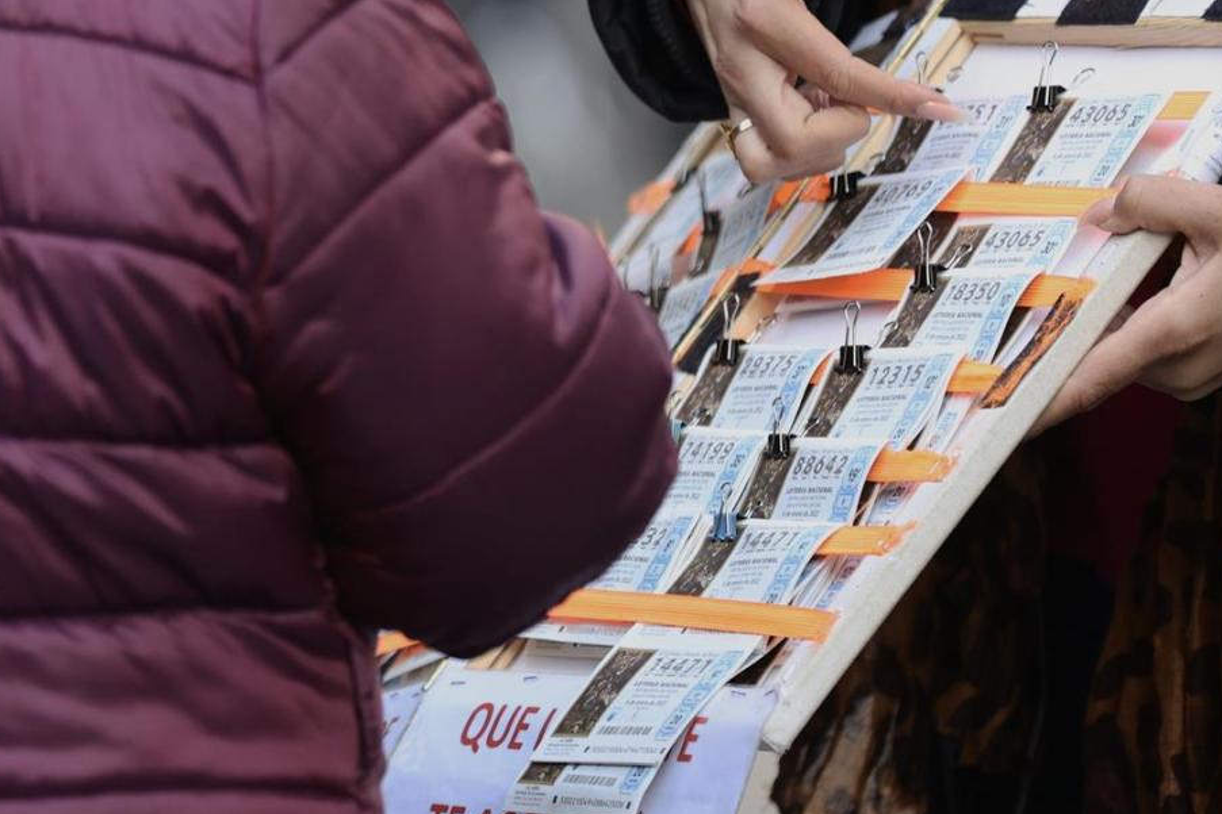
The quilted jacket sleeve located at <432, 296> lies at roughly 5.1 feet from the camera.
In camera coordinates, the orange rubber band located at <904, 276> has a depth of 6.5 feet.
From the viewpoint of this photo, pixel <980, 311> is 6.3 feet away.
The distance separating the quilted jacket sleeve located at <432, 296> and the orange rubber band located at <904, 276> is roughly 1.6 feet.
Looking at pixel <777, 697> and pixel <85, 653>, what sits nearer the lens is pixel <85, 653>.
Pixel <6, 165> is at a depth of 5.0 feet.
